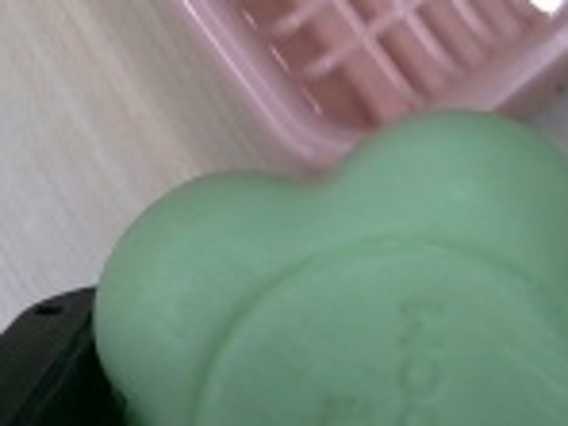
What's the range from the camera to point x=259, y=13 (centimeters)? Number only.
15.3
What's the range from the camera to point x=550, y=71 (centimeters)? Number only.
13.3
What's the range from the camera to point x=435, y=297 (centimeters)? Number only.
6.6
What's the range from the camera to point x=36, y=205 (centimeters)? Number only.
17.0
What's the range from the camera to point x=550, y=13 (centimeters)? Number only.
13.6
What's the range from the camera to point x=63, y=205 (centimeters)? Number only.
16.9
